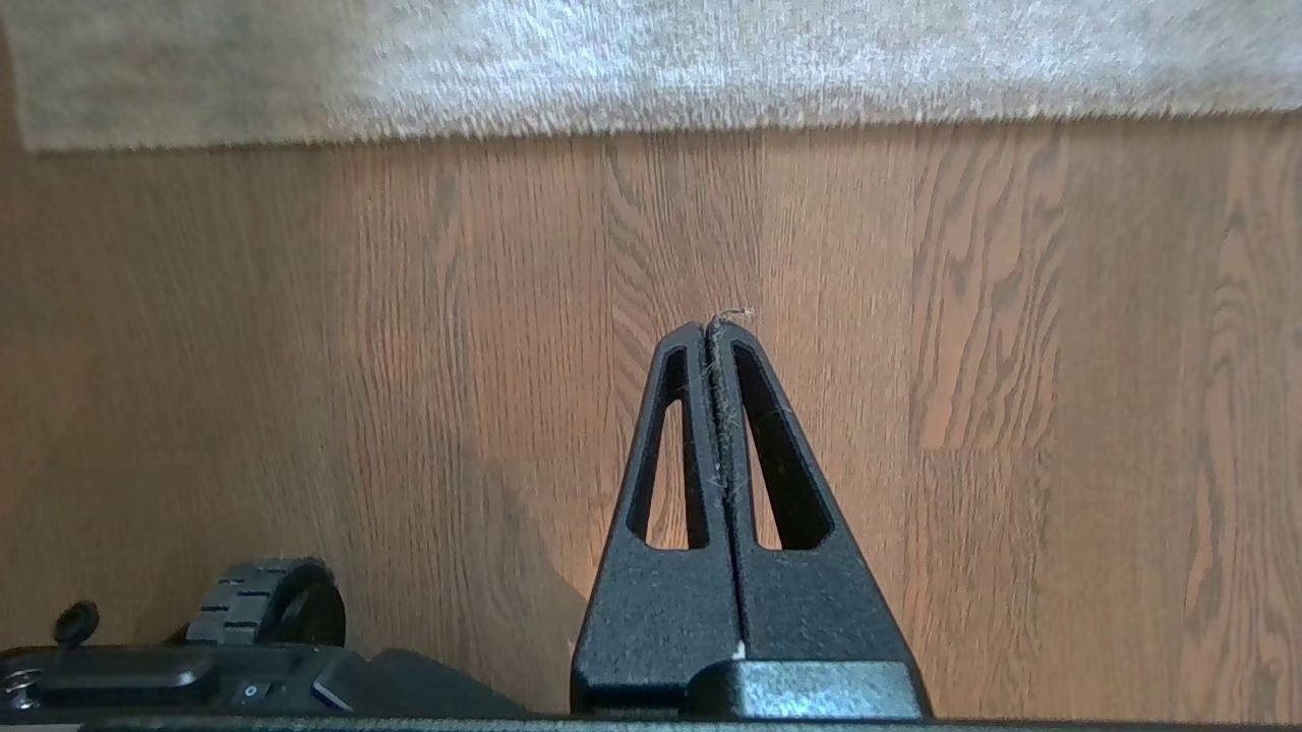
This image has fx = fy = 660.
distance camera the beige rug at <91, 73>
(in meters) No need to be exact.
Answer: 0.53
